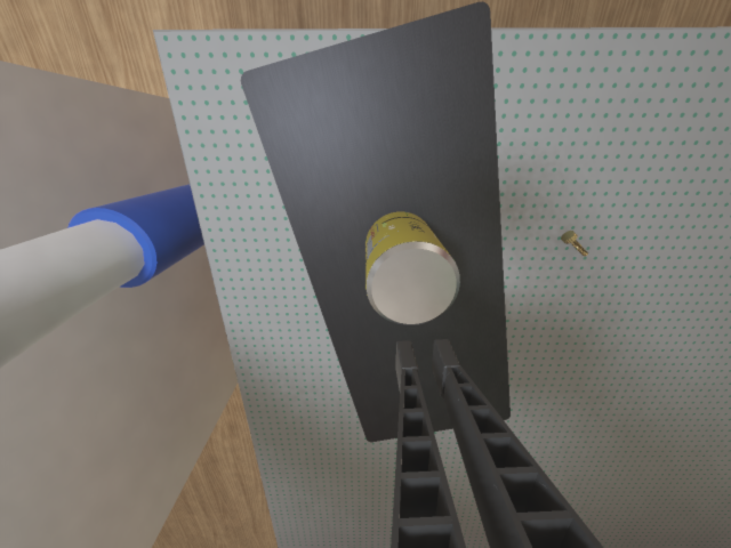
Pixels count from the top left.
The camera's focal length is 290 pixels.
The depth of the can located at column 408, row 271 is 222 millimeters.
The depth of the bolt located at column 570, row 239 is 313 millimeters.
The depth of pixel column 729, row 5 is 792 millimeters.
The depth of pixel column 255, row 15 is 796 millimeters.
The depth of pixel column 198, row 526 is 1818 millimeters.
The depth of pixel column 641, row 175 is 300 millimeters.
